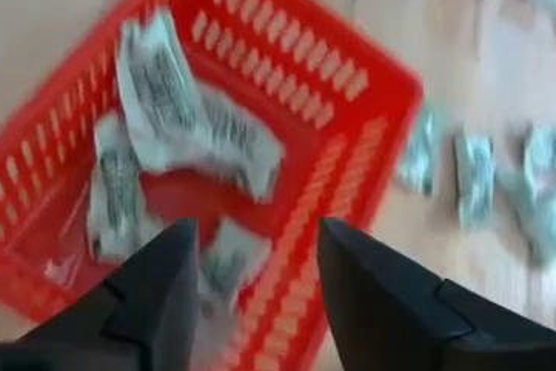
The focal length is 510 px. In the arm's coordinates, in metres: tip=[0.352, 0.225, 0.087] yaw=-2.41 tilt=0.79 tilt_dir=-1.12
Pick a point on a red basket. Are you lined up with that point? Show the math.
Red basket: pixel (271, 46)
Going straight down, the gripper lands at: (182, 298)
Gap right in the image ~ 0.030 m
Gap up in the image ~ 0.102 m
Image right, in the arm's axes = (cos(yaw), sin(yaw)) = (cos(-2.41), sin(-2.41)) = (-0.744, -0.668)
Image up, in the arm's axes = (-sin(yaw), cos(yaw)) = (0.668, -0.744)
Move = gap right * image right + gap up * image up = 0.030 * (-0.744, -0.668) + 0.102 * (0.668, -0.744) = (0.046, -0.096) m
Target = tip + move = (0.352, 0.225) + (0.046, -0.096) = (0.398, 0.129) m
Length of the move = sqrt(0.046**2 + (-0.096)**2) = 0.106 m
Lined up (within 0.02 m)? 0.106 >= 0.02, so no
